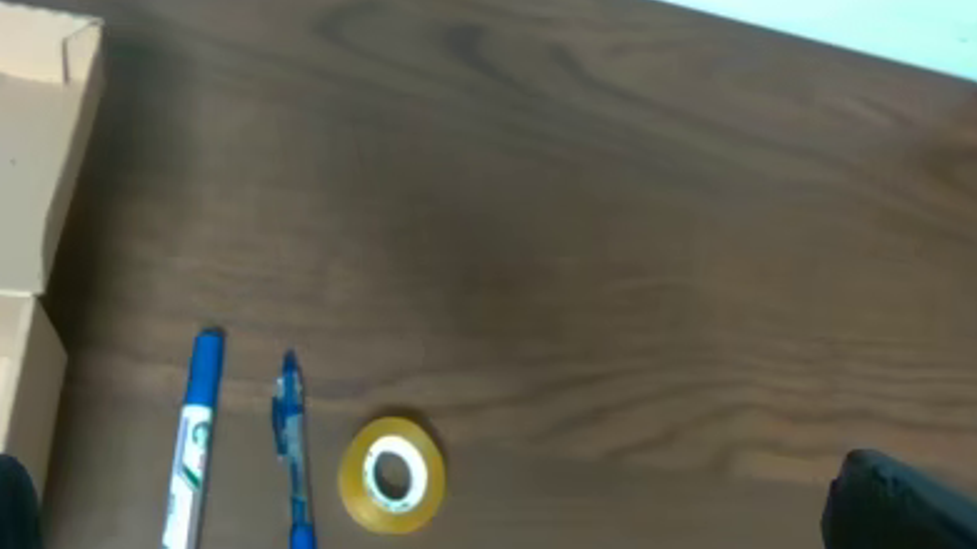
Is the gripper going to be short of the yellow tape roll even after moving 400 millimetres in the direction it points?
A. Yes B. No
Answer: B
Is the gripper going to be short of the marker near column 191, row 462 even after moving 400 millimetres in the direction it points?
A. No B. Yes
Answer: A
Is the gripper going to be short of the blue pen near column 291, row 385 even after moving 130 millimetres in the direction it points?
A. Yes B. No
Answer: A
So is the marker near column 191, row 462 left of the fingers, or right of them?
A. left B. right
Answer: A
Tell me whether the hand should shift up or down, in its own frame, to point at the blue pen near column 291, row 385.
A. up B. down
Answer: B
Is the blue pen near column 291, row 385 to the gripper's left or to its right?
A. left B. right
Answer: A
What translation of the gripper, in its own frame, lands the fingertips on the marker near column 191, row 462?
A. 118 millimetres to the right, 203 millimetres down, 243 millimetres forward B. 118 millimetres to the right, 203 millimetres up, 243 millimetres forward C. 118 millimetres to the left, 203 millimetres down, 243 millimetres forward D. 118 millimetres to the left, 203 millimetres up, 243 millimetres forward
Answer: C
